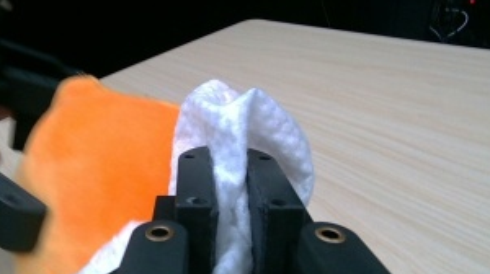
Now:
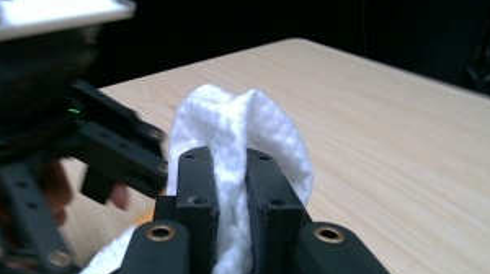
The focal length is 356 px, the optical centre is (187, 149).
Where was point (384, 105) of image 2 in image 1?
[339, 67]
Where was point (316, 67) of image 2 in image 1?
[271, 43]
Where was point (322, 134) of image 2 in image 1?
[280, 104]
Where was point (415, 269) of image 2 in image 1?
[378, 216]
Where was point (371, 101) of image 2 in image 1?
[326, 66]
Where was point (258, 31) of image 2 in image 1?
[219, 22]
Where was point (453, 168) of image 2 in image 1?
[409, 114]
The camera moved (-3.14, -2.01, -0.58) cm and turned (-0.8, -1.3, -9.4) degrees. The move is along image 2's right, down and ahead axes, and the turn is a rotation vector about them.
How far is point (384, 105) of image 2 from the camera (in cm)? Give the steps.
Same point in image 1: (339, 67)
Lens distortion: small
Without the rotation = (339, 67) rotated by (0.8, 1.3, 9.4) degrees = (361, 88)
Disparity in x = 361 - 384 = -23 px
Pixels from centre = 361 - 187 = 174 px
Depth = (focal length × move right - pixels from centre × move ahead) / disparity = (356 × (-3.14) - 174 × (-0.58)) / (-23) = (-1117.84 - (-100.92)) / (-23) = -1016.92 / (-23) = 44.2 cm
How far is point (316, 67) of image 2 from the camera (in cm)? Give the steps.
Same point in image 1: (271, 43)
Lens distortion: small
Without the rotation = (271, 43) rotated by (0.8, 1.3, 9.4) degrees = (297, 53)
Disparity in x = 297 - 316 = -19 px
Pixels from centre = 297 - 187 = 110 px
Depth = (focal length × move right - pixels from centre × move ahead) / disparity = (356 × (-3.14) - 110 × (-0.58)) / (-19) = (-1117.84 - (-63.8)) / (-19) = -1054.04 / (-19) = 55.5 cm
